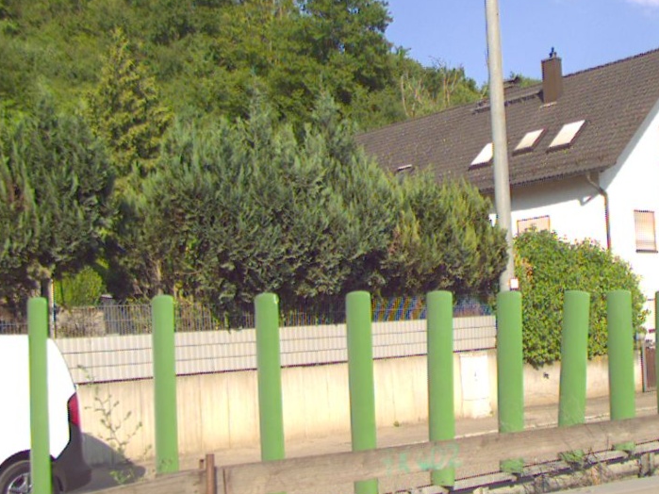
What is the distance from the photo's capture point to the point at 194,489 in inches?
418

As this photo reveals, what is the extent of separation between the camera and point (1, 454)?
8.65m

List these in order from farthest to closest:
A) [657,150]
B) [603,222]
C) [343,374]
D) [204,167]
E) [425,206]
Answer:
[657,150]
[603,222]
[425,206]
[343,374]
[204,167]

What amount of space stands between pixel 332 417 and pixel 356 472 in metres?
4.08

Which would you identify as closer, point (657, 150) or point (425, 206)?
point (425, 206)

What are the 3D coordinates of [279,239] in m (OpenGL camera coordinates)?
(-0.74, 0.09, -13.93)

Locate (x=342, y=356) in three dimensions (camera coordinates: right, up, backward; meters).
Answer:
(0.23, -1.78, -15.60)

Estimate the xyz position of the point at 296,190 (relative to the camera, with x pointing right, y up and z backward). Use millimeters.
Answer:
(-496, 791, -14232)

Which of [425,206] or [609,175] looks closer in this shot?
[425,206]

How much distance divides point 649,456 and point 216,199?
7.75 meters

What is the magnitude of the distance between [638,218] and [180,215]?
19.9 metres

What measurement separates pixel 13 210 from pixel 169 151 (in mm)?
2897

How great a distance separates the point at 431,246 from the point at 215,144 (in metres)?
4.56

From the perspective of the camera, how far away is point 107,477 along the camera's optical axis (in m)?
11.6

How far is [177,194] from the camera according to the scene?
1321cm

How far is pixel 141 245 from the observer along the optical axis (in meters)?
13.1

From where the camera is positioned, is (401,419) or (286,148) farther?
(401,419)

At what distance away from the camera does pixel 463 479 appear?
19.5 feet

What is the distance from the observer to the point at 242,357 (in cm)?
1439

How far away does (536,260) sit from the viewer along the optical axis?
19156 mm

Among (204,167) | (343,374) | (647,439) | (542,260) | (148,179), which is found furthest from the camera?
(542,260)

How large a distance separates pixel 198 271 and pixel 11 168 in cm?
284

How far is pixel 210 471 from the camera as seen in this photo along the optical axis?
1167 cm
